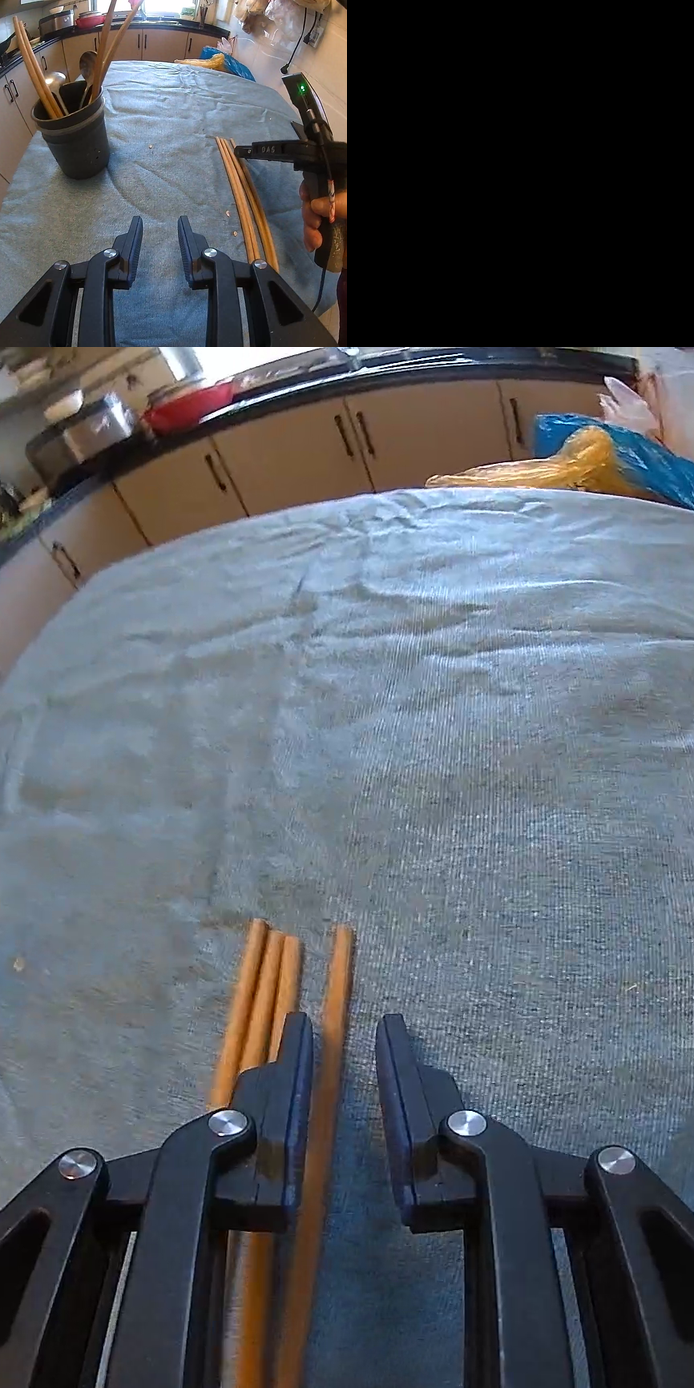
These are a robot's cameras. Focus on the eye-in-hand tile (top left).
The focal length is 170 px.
[INFO] dist pixel (153, 150) to the blue-grey cloth seen at (162, 109): 0.107m
[INFO] camera proximity the blue-grey cloth seen at (162, 109) vs pixel (216, 194): pixel (216, 194)
[INFO] depth reading for pixel (140, 274): 0.143m
[INFO] pixel (50, 147) camera distance: 0.143m
[INFO] pixel (153, 150) depth value: 0.238m
[INFO] less depth (pixel (141, 188) vs pixel (171, 258)): pixel (171, 258)
[INFO] 3D distance between pixel (141, 188) and pixel (50, 147): 0.120m
